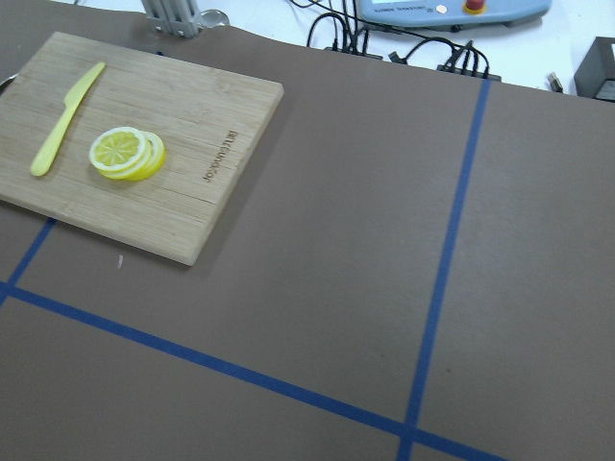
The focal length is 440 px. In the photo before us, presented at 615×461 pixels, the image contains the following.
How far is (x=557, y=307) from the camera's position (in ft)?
1.275

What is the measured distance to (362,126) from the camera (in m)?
0.500

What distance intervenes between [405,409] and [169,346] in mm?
209

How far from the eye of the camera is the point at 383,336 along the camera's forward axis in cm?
38.6

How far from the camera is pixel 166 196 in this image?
45.2 cm

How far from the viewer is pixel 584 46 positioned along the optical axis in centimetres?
68.0

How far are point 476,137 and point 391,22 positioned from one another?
313mm

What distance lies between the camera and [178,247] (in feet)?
1.390

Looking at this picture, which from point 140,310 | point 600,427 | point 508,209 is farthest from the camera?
point 508,209

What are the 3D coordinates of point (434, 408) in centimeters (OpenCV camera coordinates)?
(10.1, 14.4, 35.6)

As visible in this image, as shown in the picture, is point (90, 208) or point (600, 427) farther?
point (90, 208)

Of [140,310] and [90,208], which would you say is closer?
[140,310]

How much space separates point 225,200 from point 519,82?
1.572 feet

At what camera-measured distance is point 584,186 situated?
44.5cm

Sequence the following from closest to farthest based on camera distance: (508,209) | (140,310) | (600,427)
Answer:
(600,427), (140,310), (508,209)

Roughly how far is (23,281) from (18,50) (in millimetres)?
358

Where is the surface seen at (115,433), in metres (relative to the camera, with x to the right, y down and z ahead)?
(-0.157, 0.167, 0.362)

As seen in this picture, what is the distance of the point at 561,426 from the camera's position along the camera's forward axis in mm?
344

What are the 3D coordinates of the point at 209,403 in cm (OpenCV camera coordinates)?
(-8.3, 14.5, 36.8)

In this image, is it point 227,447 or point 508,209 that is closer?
point 227,447

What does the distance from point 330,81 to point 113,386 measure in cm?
39.9

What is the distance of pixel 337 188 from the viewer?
1.515 ft

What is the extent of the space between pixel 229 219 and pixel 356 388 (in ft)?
0.671
